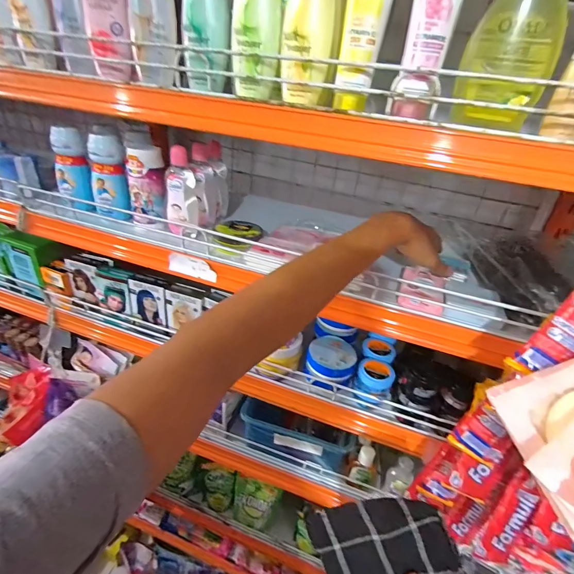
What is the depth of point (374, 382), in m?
0.49
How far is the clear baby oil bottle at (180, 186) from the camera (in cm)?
48.3
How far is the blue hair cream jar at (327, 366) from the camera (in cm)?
52.5
